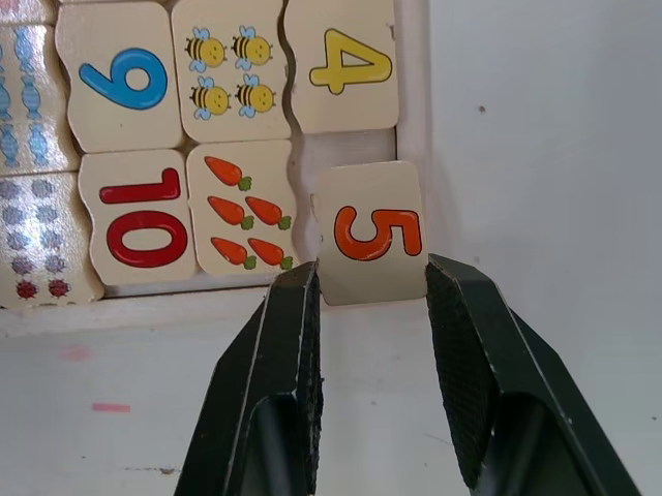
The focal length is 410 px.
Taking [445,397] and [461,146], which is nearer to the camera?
[445,397]

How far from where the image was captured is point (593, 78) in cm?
10.8

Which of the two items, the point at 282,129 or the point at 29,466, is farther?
the point at 29,466

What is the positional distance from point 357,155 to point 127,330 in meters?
0.083

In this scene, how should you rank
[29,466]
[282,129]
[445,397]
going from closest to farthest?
[445,397] < [282,129] < [29,466]

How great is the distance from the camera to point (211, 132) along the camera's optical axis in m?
0.104

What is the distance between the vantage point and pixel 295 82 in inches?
4.00

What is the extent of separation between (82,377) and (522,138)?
0.146 m

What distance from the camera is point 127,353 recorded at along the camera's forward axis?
120 mm

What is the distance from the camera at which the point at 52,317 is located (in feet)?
0.376

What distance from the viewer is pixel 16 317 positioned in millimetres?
115

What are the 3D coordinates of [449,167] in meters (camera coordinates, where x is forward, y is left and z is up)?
(0.112, -0.033, 0.022)

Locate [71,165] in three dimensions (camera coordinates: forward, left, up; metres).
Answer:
(0.104, 0.067, 0.021)

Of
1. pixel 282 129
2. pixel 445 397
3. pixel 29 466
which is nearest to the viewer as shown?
pixel 445 397

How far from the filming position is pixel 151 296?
115 millimetres

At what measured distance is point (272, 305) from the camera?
0.077 metres

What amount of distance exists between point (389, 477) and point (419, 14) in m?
0.135

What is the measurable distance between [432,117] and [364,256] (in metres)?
0.044

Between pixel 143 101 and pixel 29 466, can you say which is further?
pixel 29 466

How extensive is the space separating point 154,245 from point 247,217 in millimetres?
26

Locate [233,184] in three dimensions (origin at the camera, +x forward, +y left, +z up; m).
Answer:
(0.107, 0.026, 0.016)

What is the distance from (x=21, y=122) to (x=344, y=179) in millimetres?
83

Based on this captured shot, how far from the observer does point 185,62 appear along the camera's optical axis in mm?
100
